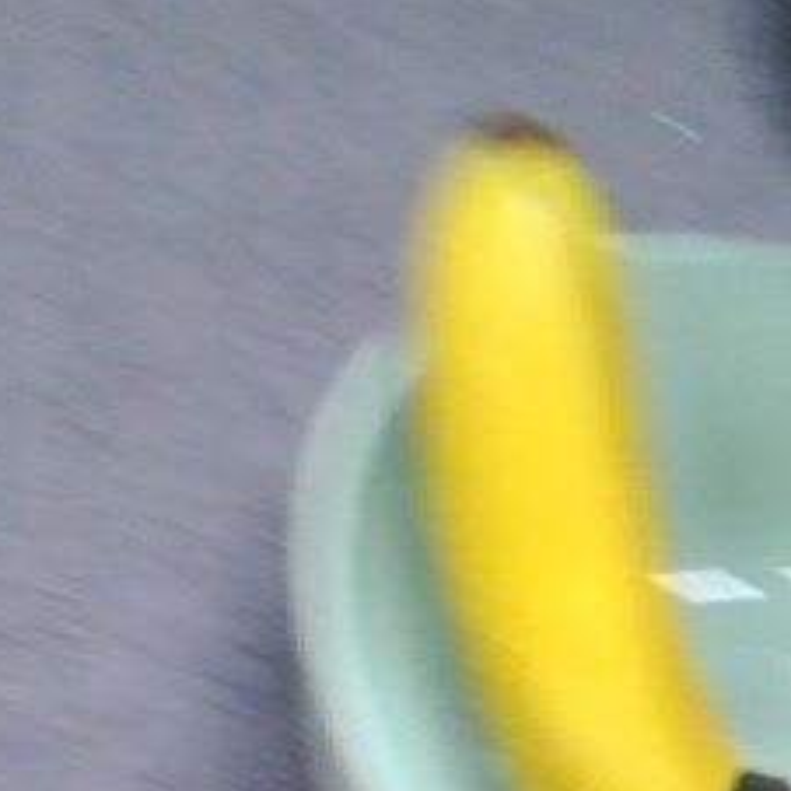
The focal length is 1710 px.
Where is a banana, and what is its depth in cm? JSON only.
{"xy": [544, 519], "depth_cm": 29.2}
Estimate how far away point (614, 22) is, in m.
0.574
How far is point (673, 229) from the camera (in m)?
0.509
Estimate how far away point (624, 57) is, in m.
0.563
